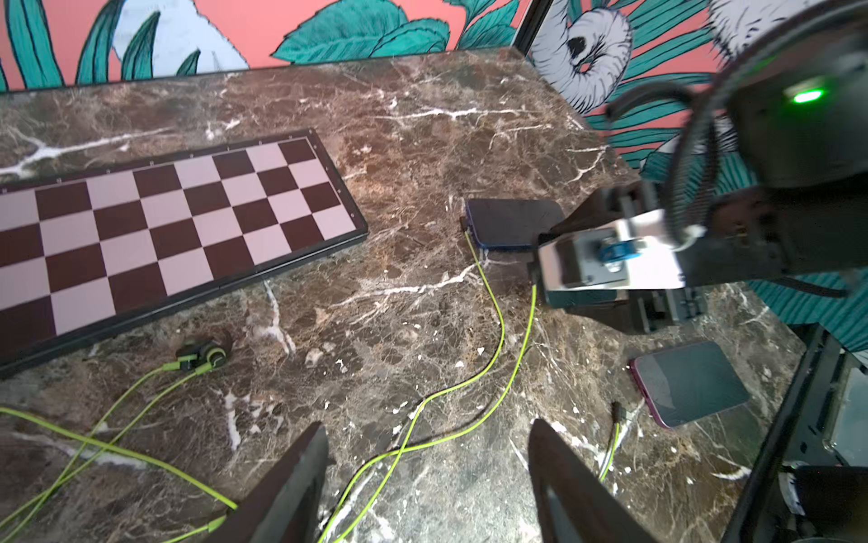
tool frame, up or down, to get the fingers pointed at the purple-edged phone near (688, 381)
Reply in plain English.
In the gripper's frame, the vertical direction toward the purple-edged phone near (688, 381) is down.
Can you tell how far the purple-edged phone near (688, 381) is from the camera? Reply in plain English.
From the lens, the purple-edged phone near (688, 381) is about 0.356 meters away.
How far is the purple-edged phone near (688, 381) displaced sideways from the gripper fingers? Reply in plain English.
To be in line with the purple-edged phone near (688, 381), the fingertips should slide 0.307 meters right.
